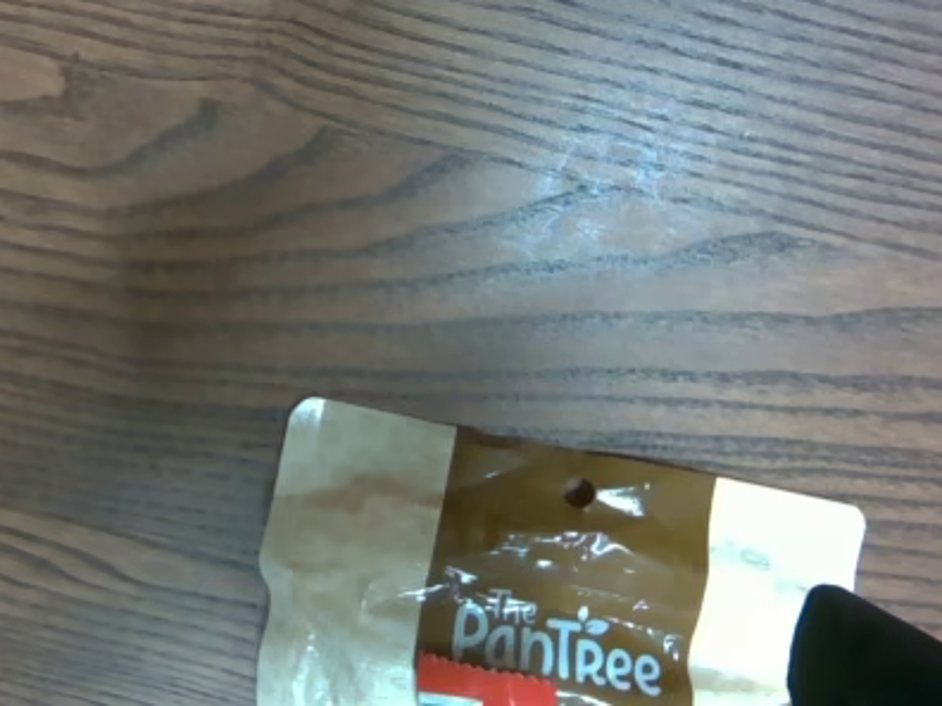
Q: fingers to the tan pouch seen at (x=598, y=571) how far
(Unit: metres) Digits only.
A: 0.116
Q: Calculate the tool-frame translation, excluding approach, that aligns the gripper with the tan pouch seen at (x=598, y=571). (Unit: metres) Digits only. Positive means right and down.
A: 0.058, 0.062
